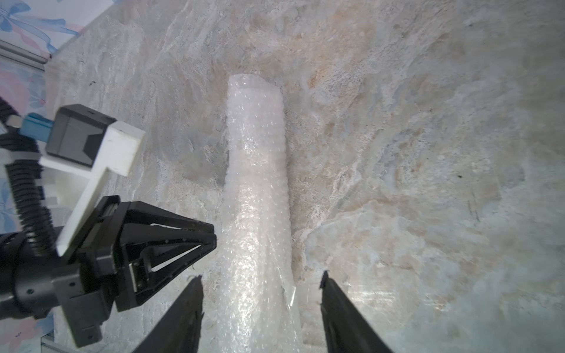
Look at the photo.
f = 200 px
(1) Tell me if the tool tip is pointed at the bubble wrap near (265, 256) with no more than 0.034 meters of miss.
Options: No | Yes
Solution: No
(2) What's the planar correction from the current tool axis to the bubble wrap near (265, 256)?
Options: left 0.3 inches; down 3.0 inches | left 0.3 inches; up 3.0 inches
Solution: left 0.3 inches; down 3.0 inches
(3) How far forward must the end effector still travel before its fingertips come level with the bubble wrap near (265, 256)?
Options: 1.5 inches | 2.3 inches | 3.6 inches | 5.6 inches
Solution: 3.6 inches
